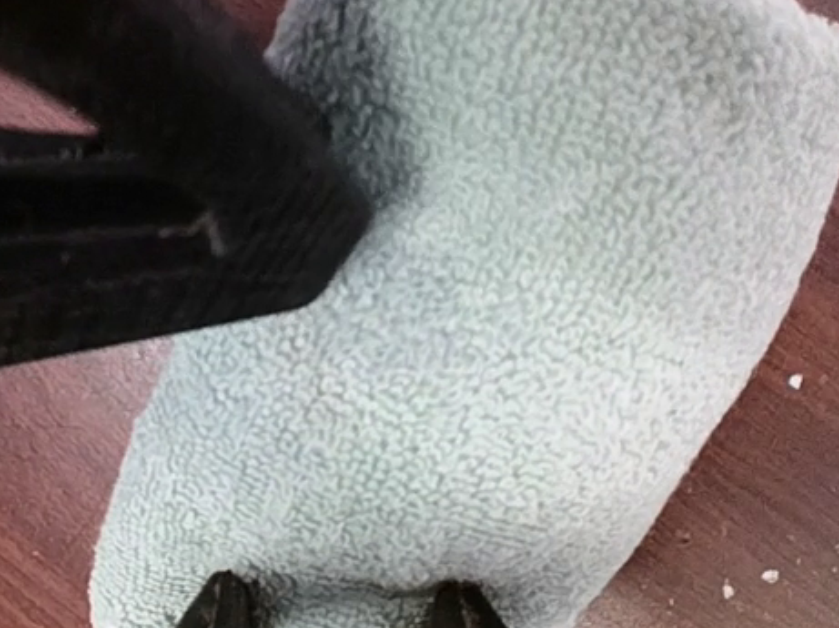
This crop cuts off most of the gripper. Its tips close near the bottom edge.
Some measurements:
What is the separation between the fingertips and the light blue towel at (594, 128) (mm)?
81 millimeters
